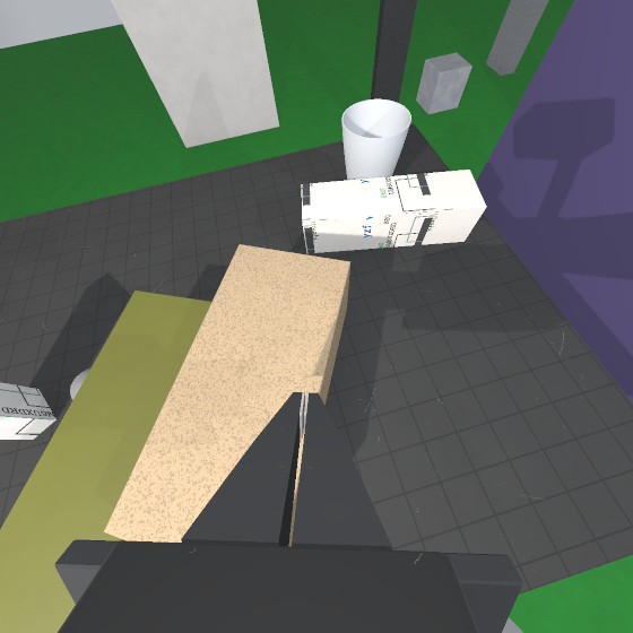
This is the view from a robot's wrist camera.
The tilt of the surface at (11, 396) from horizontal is 90 degrees.
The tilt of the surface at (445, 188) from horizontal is 0 degrees.
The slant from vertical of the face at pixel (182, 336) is 90 degrees.
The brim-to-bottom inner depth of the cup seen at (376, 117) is 0.09 m.
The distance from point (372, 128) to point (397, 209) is 0.13 m.
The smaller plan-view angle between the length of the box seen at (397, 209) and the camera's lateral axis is 2 degrees.
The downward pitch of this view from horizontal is 64 degrees.
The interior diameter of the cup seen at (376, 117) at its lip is 0.07 m.
